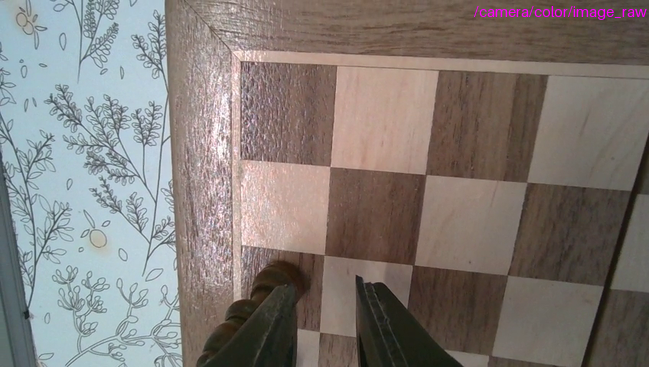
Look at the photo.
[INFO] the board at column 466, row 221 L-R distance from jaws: Right by 1.6 inches
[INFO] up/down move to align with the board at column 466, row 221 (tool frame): Up by 0.7 inches
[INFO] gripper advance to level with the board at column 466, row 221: 0.7 inches
